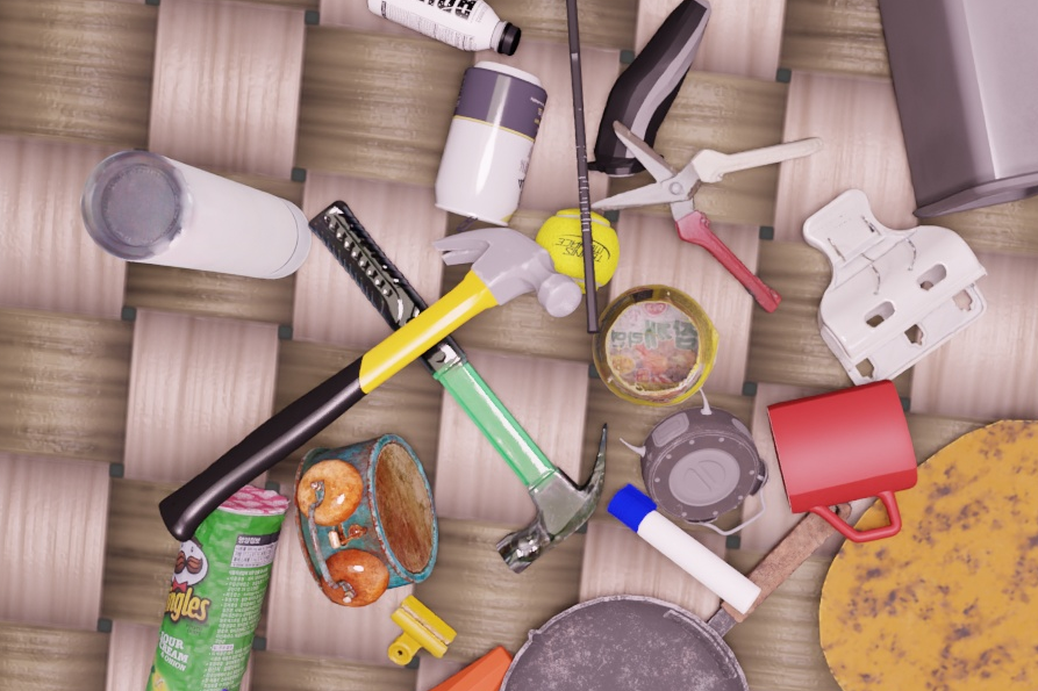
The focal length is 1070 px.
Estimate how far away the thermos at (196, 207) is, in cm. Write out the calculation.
Edges: (84, 187), (305, 260)
Real span across the line of sight ~ 16.0 cm
Span in pixels = sqrt((305 - 84)**2 + (260 - 187)**2) = 233 px
Depth = focal length * real span / span in pixels = 1070 * 16.0 / 233 = 73.5 cm
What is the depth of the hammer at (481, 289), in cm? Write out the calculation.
Edges: (160, 514), (564, 275)
Real span across the line of sight ~ 33.6 cm
Span in pixels = sqrt((564 - 160)**2 + (514 - 275)**2) = 469 px
Depth = focal length * real span / span in pixels = 1070 * 33.6 / 469 = 76.7 cm
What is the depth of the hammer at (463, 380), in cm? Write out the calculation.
Edges: (338, 201), (540, 556)
Real span across the line of sight ~ 32.3 cm
Span in pixels = sqrt((540 - 338)**2 + (556 - 201)**2) = 408 px
Depth = focal length * real span / span in pixels = 1070 * 32.3 / 408 = 84.7 cm
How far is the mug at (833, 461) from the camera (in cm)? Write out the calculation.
Edges: (831, 391), (864, 542)
Real span across the line of sight ~ 11.8 cm
Span in pixels = sqrt((864 - 831)**2 + (542 - 391)**2) = 155 px
Depth = focal length * real span / span in pixels = 1070 * 11.8 / 155 = 81.5 cm
